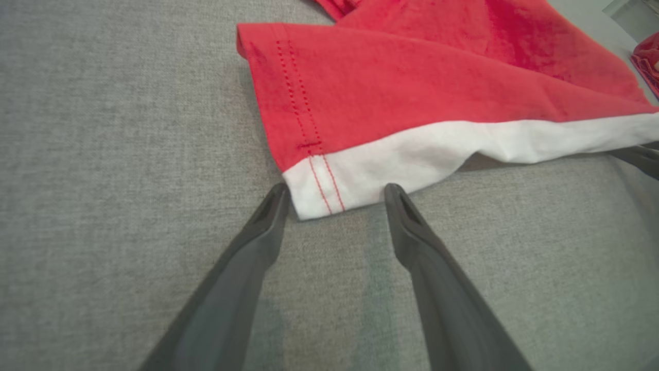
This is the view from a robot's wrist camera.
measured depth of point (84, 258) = 7.7 centimeters
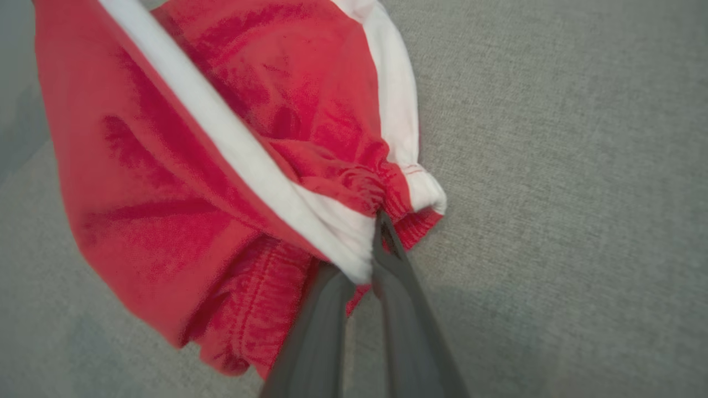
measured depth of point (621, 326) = 9.1 centimeters
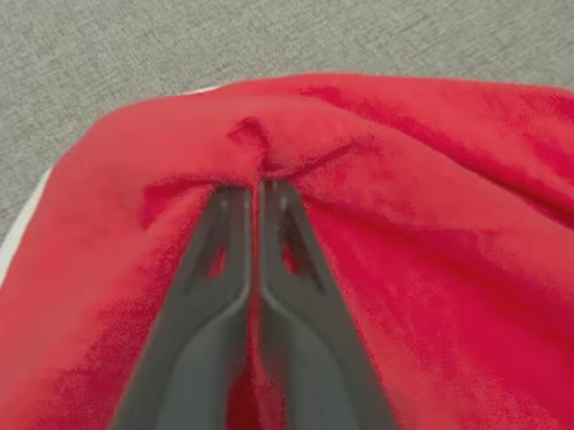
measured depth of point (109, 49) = 19.1 centimeters
